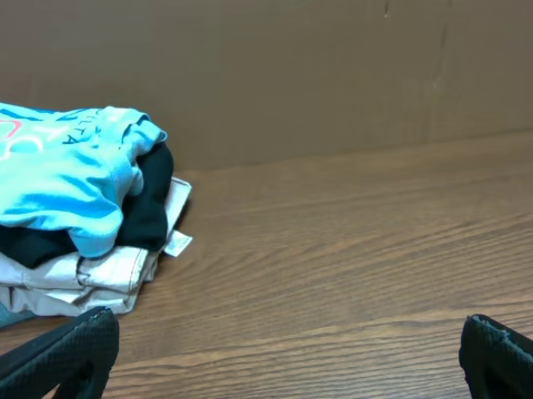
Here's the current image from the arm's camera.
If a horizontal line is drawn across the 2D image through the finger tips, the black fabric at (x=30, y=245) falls above it.
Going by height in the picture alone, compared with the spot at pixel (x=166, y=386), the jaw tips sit higher.
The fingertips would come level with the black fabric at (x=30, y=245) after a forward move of 17 centimetres.
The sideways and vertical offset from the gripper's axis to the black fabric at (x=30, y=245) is 21 centimetres left and 8 centimetres down.
